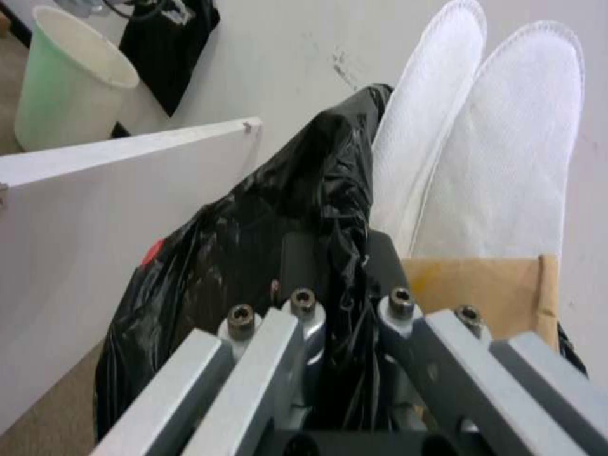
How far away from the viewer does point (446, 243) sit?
0.17m

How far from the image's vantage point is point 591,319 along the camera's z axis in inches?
39.68

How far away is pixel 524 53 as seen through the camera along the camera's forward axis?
0.17m

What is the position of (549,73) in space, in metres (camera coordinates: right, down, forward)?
(0.140, -0.066, 0.173)

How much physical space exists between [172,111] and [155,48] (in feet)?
0.49

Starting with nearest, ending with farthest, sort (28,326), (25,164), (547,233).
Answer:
1. (547,233)
2. (25,164)
3. (28,326)

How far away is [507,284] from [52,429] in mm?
686

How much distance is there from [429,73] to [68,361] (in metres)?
0.67

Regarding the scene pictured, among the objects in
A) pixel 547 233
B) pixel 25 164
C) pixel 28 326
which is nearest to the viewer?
pixel 547 233

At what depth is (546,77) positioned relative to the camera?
173mm

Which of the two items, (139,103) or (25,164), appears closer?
(25,164)

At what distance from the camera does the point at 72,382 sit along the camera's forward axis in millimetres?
570

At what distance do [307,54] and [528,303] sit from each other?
956mm

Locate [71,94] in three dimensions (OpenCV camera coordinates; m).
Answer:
(-0.573, -0.247, 0.751)

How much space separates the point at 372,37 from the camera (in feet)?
3.06

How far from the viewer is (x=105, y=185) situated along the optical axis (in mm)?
376

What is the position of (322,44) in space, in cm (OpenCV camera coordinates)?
(5.9, -42.7, 95.5)

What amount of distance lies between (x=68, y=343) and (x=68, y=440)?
0.423 ft

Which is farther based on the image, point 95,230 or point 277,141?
point 277,141

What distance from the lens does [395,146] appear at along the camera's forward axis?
0.14 m

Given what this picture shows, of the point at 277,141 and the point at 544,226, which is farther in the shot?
the point at 277,141

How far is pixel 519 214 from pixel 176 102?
1.04m

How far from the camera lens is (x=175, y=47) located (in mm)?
958
